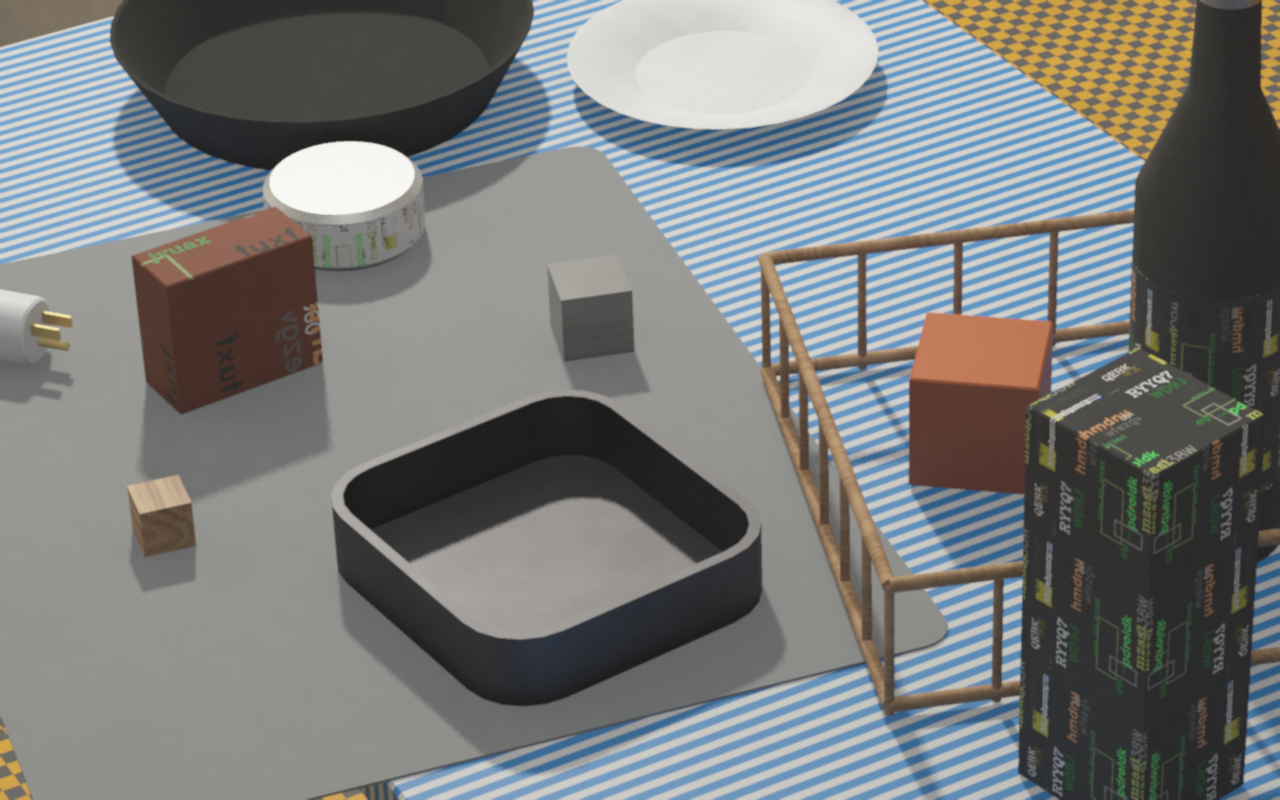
What depth does the camera see the tray seen at <547, 546> at?
The distance from the camera to the tray seen at <547, 546> is 1.95 metres.

Please verify whether the lens is less than 4 metres from the can seen at <350, 202>. Reply YES or NO.
YES

I want to know how far point <571, 610> is from the camera.
From the viewpoint of this photo, point <571, 610> is 1.91 metres away.

